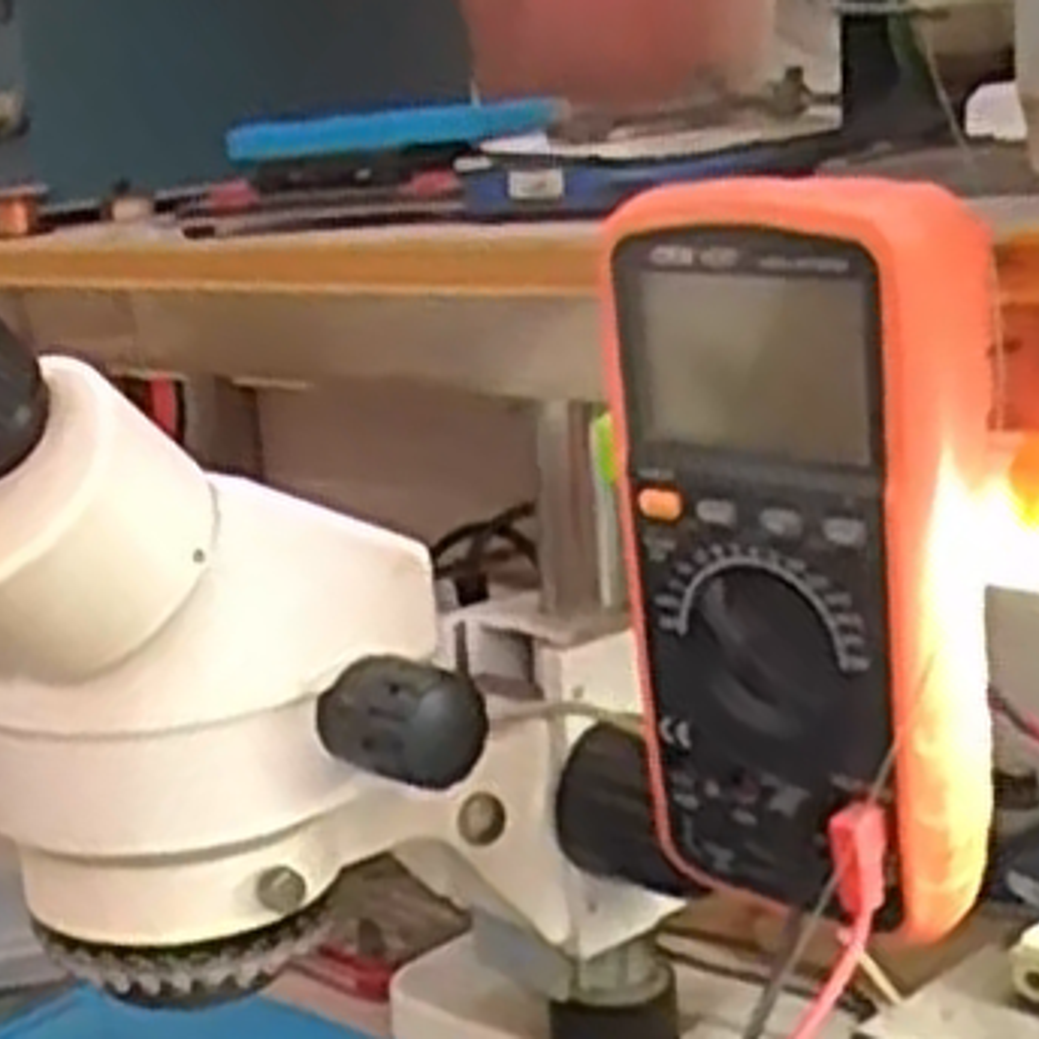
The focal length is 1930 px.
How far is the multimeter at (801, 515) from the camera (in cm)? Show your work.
Endpoints: (801, 177), (796, 911)
Actual span ~ 17.9 cm
Apparent span = sqrt((801 - 796)**2 + (911 - 177)**2) = 734 px
Distance from the camera = focal length * actual span / apparent span = 1930 * 17.9 / 734 = 47.1 cm
